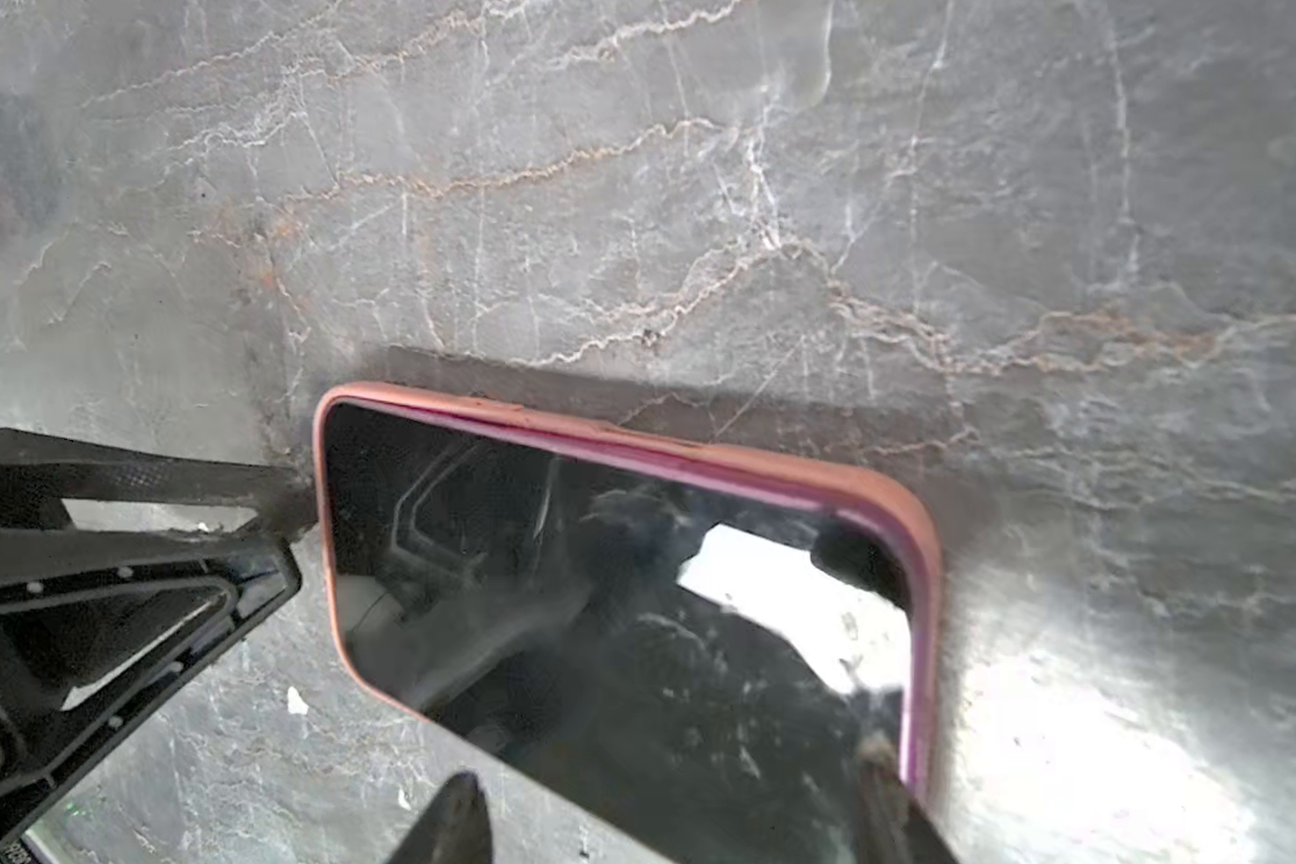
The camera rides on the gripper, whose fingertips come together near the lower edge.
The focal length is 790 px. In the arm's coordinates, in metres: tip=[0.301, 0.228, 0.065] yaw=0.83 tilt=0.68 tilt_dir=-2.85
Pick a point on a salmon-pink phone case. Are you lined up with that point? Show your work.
Salmon-pink phone case: pixel (793, 482)
Going straight down, the gripper lands at: (804, 664)
Gap right in the picture ~ -0.003 m
Gap up in the picture ~ 0.028 m
Picture right, in the arm's axes = (cos(yaw), sin(yaw)) = (cos(0.83), sin(0.83)) = (0.675, 0.738)
Picture up, in the arm's axes = (-sin(yaw), cos(yaw)) = (-0.738, 0.675)
Move = gap right * picture right + gap up * picture up = -0.003 * (0.675, 0.738) + 0.028 * (-0.738, 0.675) = (-0.023, 0.017) m
Goal = tip + move = (0.301, 0.228) + (-0.023, 0.017) = (0.278, 0.245) m
Distance to move = sqrt((-0.023)**2 + 0.017**2) = 0.029 m
Lined up (within 0.02 m)? 0.029 >= 0.02, so no
